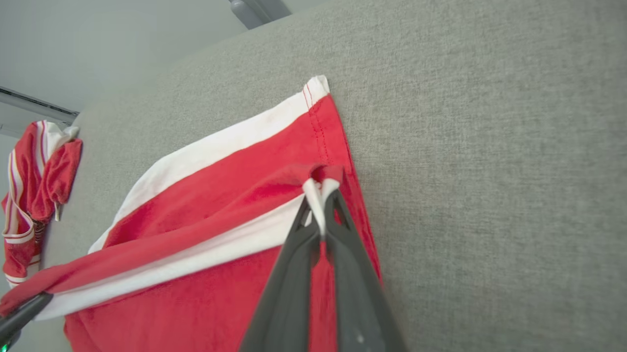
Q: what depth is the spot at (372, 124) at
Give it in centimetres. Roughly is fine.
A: Approx. 15 centimetres.
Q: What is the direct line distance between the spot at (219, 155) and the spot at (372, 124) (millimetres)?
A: Approx. 118 millimetres.
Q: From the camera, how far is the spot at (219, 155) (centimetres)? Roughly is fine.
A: Approx. 19 centimetres.
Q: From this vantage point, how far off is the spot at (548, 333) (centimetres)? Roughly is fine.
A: Approx. 9 centimetres.
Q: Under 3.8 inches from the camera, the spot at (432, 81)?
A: Nope.
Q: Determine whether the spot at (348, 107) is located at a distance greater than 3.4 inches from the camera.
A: Yep.
